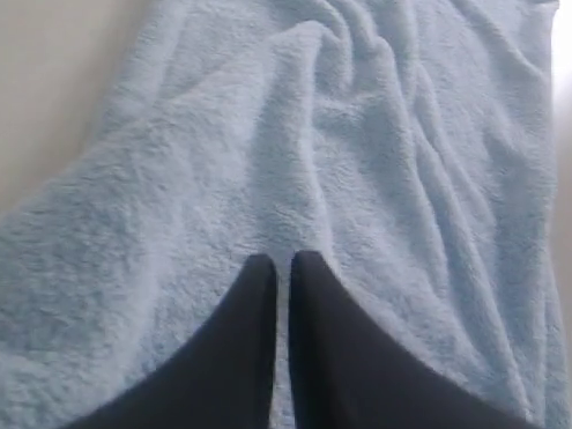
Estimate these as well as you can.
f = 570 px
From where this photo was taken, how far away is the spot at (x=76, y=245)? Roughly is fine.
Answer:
19 cm or so.
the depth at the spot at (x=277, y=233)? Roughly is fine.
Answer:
The depth is 25 cm.
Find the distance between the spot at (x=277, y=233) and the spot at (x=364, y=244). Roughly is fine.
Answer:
Close to 5 cm.
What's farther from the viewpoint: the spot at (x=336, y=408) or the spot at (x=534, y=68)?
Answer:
The spot at (x=534, y=68), I'd say.
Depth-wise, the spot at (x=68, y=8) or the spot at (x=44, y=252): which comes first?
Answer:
Closer: the spot at (x=44, y=252)
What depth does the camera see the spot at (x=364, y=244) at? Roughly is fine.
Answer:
Roughly 28 cm.
